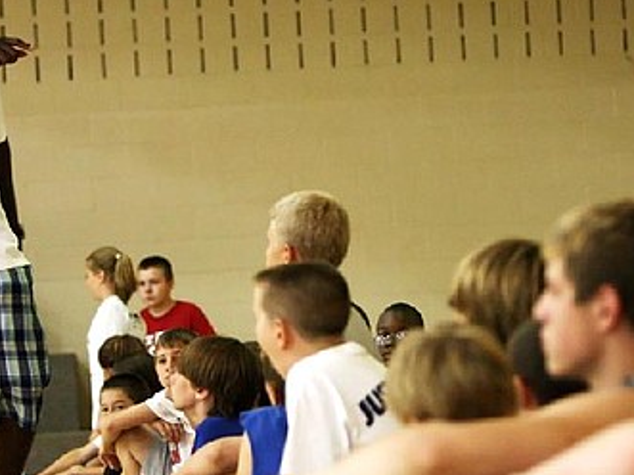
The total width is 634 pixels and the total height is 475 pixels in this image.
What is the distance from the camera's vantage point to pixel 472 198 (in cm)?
1758

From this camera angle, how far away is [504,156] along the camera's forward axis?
1763 cm

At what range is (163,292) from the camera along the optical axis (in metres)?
14.2

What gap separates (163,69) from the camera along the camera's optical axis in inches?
692

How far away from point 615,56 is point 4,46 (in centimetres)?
1045

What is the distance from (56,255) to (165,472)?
7.72 meters

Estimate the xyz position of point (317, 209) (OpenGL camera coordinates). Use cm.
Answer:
(0, 6, -699)

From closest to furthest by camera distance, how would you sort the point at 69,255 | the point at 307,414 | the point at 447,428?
1. the point at 447,428
2. the point at 307,414
3. the point at 69,255

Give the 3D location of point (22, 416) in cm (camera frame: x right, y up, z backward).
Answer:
(-75, -45, -817)

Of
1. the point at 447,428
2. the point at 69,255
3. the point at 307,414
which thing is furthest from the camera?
the point at 69,255

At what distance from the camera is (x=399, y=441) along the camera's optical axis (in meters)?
3.54

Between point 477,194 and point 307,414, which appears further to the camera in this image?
point 477,194

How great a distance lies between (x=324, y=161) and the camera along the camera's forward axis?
1756 centimetres

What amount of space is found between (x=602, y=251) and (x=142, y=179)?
14110 millimetres

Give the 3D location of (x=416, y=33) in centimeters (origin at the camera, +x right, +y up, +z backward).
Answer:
(54, 111, -1765)

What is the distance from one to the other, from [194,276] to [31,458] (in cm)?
182

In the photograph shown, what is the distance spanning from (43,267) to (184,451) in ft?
28.1

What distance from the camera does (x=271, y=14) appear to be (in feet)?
57.8

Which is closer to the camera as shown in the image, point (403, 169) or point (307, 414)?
point (307, 414)

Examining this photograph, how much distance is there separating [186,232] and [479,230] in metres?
1.59

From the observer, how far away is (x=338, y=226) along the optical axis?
277 inches

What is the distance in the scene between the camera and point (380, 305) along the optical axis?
57.4ft

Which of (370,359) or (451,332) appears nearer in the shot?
(451,332)
